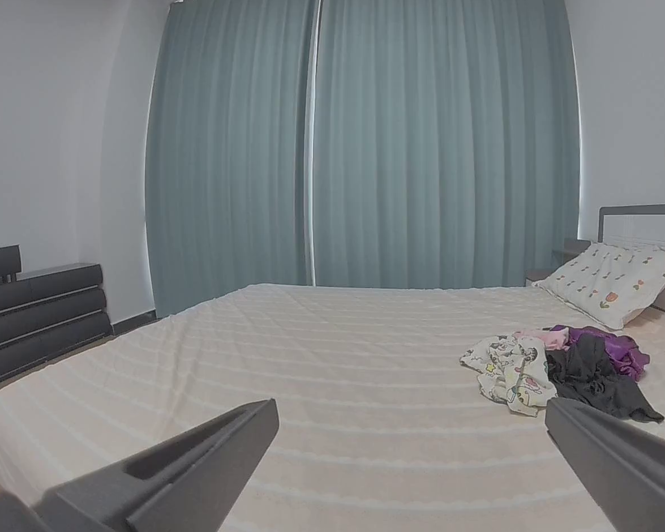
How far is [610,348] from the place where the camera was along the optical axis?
46.1 centimetres

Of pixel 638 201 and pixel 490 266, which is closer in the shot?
pixel 638 201

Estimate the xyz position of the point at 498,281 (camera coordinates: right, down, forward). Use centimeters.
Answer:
(105.3, 10.5, 167.3)

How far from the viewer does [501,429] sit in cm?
42.0

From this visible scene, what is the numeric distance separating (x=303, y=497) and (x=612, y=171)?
184.1 centimetres

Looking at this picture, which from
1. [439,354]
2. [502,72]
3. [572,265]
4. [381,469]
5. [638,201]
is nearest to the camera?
[381,469]

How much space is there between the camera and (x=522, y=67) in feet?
4.590

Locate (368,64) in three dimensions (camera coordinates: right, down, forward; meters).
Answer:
(0.179, -1.339, 1.719)

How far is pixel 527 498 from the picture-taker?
10.68 inches

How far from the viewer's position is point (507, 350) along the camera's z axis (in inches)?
23.94

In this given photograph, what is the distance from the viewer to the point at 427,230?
176.4 centimetres

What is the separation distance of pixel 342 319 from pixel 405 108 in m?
1.400

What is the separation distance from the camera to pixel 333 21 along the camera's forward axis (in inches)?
68.51

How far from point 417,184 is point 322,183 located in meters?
0.628

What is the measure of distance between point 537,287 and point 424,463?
133.1 cm

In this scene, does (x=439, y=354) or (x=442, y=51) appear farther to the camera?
(x=442, y=51)

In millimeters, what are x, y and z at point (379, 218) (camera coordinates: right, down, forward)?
(293, -306, 1849)

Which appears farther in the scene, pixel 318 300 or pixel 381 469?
pixel 318 300

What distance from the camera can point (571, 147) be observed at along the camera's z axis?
4.512ft

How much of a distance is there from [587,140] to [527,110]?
1.417ft

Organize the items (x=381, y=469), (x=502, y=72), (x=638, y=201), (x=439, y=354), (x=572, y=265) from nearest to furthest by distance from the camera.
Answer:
(x=381, y=469) → (x=439, y=354) → (x=638, y=201) → (x=572, y=265) → (x=502, y=72)

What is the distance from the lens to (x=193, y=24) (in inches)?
82.20

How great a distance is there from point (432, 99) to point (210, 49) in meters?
1.843
